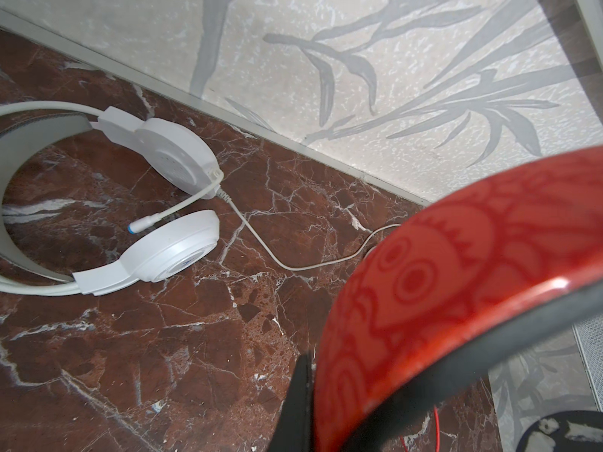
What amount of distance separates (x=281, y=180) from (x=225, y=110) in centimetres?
14.4

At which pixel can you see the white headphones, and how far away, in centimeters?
(161,251), 23.7 centimeters

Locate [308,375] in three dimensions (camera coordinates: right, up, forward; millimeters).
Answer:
(2, -43, 79)

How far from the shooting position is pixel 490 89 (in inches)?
15.29

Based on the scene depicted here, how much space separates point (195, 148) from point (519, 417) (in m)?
0.910

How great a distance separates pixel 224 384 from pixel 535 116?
647 millimetres

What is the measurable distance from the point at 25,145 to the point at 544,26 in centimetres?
60.3

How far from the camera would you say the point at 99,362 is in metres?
0.265

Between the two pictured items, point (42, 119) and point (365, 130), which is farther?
point (365, 130)

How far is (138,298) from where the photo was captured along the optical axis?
0.970ft

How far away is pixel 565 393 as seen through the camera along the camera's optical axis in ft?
1.800

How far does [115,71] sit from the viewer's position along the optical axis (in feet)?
1.152

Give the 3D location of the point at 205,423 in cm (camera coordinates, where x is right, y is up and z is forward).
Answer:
(-10.7, -20.9, 29.5)

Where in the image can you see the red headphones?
(466,274)

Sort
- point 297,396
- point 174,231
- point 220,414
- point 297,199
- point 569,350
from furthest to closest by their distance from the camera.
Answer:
1. point 569,350
2. point 297,199
3. point 220,414
4. point 174,231
5. point 297,396

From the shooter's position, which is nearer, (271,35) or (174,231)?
(174,231)

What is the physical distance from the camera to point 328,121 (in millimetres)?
462

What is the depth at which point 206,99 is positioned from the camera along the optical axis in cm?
42.4

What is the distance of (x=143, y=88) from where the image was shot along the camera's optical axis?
1.187ft
